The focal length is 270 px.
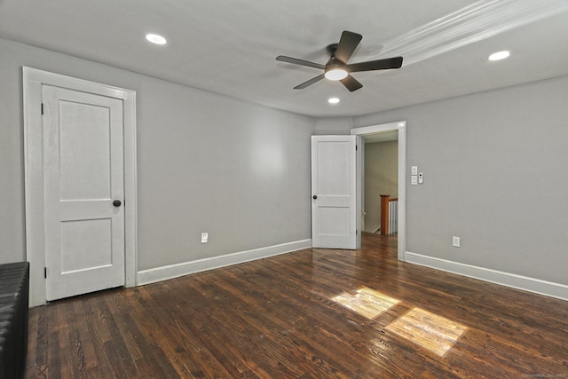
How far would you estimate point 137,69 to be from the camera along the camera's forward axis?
3055 mm

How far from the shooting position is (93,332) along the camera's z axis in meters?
2.21

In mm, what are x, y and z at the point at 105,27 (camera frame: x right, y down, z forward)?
(-1478, -1342, 2201)

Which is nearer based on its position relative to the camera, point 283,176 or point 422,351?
point 422,351

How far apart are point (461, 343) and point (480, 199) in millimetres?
2245

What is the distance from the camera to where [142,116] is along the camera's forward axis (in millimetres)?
3209

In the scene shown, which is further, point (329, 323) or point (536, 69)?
point (536, 69)

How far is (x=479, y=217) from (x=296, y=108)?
314cm

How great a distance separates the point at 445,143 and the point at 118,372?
14.7 ft

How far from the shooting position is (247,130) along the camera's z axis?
4.20 metres

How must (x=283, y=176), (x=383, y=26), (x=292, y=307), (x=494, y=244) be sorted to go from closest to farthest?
1. (x=383, y=26)
2. (x=292, y=307)
3. (x=494, y=244)
4. (x=283, y=176)

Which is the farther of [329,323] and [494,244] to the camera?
[494,244]

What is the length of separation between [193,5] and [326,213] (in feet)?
12.8

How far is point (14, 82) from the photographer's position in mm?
2484

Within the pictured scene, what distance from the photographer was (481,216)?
141 inches

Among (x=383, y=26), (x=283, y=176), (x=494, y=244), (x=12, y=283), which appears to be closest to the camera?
(x=12, y=283)

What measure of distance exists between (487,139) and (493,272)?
1.73 m

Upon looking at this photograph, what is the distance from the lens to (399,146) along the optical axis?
4414 mm

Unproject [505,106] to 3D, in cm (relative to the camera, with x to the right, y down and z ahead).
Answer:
(281, -106, 338)

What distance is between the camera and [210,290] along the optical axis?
308 cm

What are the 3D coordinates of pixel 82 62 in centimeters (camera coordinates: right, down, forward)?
(-213, -134, 282)

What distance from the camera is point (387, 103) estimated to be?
4137 millimetres

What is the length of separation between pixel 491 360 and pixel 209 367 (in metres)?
1.97
